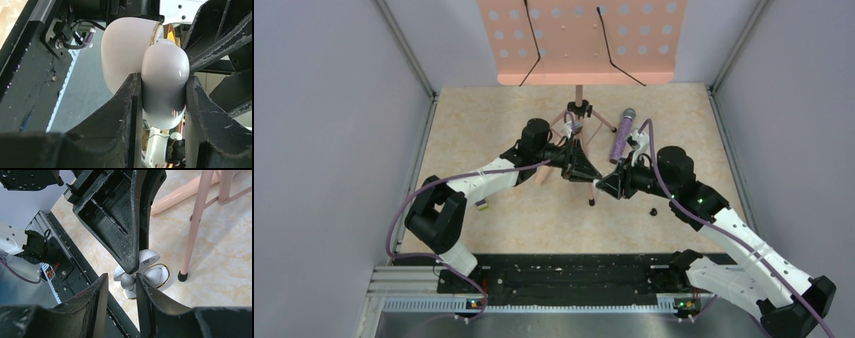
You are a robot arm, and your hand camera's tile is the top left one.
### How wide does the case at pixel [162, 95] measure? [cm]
That'd be about 1.9 centimeters.

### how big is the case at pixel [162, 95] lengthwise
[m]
Estimated 0.042 meters.

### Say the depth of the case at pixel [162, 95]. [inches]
5.1 inches, roughly.

